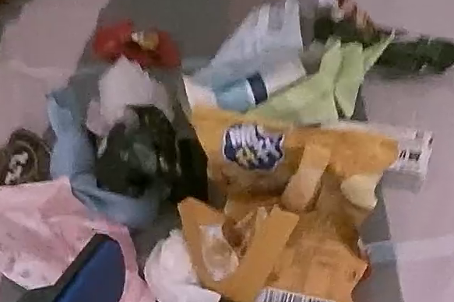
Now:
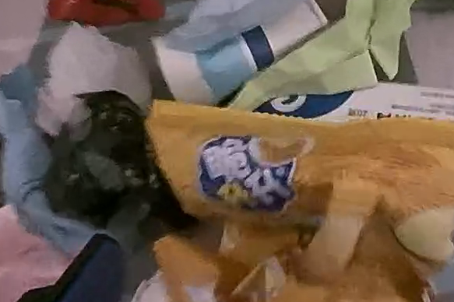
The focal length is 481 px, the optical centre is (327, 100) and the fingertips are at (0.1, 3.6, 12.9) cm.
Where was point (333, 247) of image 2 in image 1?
[302, 186]
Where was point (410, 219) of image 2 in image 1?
[349, 178]
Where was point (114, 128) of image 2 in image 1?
[154, 130]
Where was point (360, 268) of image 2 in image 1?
[317, 218]
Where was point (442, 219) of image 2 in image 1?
[368, 181]
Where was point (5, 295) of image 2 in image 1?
[59, 235]
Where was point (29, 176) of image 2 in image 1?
[77, 162]
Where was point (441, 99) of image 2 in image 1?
[383, 130]
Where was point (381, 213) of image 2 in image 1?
[331, 174]
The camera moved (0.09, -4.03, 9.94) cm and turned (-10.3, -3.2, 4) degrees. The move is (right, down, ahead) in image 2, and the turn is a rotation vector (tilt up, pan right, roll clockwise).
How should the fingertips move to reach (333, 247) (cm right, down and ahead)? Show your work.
Match in image 1: (302, 186)
Lens distortion: small
Without the rotation = (302, 186) rotated by (10.3, 3.2, -4) degrees = (332, 99)
Disparity in y = 99 - 247 = -148 px
Pixels from centre = 99 - 100 = -1 px
Depth = (focal length * move down - pixels from centre * move ahead) / disparity = (481 * (-4.03) - (-1) * 9.94) / (-148) = (-1938.43 - (-9.94)) / (-148) = -1928.49 / (-148) = 13.0 cm
Right of the camera = (x - centre x) * depth / focal length = (333 - 327) * 13.0 / 481 = 0.2 cm
Down from the camera = (y - centre y) * depth / focal length = (247 - 100) * 13.0 / 481 = 4.0 cm
From the fingertips = (right, down, depth) - fingertips = (0.2, 4.0, 13.0) - (0.1, 3.6, 12.9) = (0.1, 0.4, 0.1) cm
If I closed now, would that point be between the fingertips? yes
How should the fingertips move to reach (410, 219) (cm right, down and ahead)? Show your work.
Match in image 1: (349, 178)
Lens distortion: small
Without the rotation = (349, 178) rotated by (10.3, 3.2, -4) degrees = (378, 88)
Disparity in y = 88 - 219 = -131 px
Pixels from centre = 88 - 100 = -12 px
Depth = (focal length * move down - pixels from centre * move ahead) / disparity = (481 * (-4.03) - (-12) * 9.94) / (-131) = (-1938.43 - (-119.28)) / (-131) = -1819.15 / (-131) = 13.9 cm
Right of the camera: about 2.5 cm
Down from the camera: about 3.6 cm
From the fingertips = (right, down, depth) - fingertips = (2.5, 3.6, 13.9) - (0.1, 3.6, 12.9) = (2.4, 0.0, 1.0) cm
If I closed now, would that point be between the fingertips? maybe
